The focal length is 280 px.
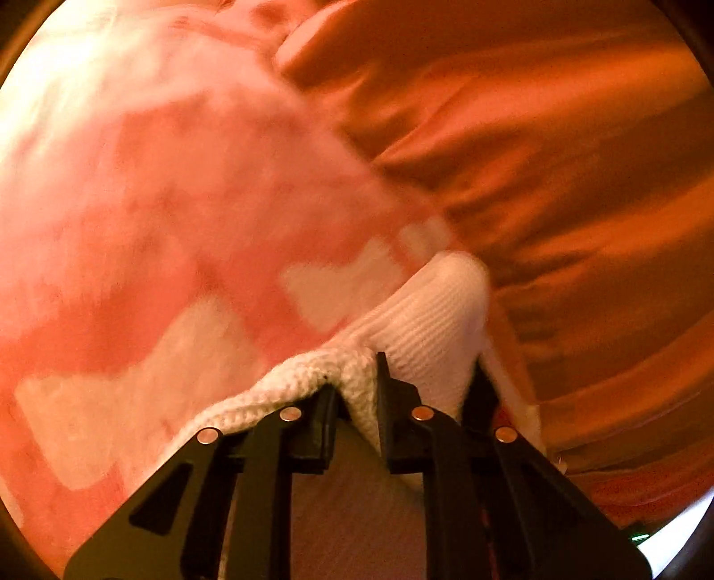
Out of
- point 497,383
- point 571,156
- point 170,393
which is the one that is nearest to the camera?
point 170,393

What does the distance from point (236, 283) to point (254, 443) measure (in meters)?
0.079

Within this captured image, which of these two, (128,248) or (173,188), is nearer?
(128,248)

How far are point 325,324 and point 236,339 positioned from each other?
2.07 inches

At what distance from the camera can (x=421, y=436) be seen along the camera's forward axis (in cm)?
7.1

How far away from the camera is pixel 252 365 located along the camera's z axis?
11.0 centimetres

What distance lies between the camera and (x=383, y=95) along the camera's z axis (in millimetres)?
229

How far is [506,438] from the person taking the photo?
6.1cm

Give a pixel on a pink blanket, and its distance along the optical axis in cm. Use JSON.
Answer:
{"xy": [156, 223], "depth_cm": 10.0}

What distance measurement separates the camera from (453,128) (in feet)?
0.725

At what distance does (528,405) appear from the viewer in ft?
1.101

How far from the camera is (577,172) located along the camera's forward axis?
0.180 meters

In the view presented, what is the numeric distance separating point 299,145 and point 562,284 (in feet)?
1.067

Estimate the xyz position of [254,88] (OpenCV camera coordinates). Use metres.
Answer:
(-0.093, -0.186, 0.188)

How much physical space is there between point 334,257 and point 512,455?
148 millimetres

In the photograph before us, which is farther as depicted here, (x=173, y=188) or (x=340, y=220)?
(x=340, y=220)

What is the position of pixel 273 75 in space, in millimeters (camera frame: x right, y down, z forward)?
(-88, -229, 214)

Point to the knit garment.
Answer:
(428, 312)

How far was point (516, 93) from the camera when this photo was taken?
0.170 meters
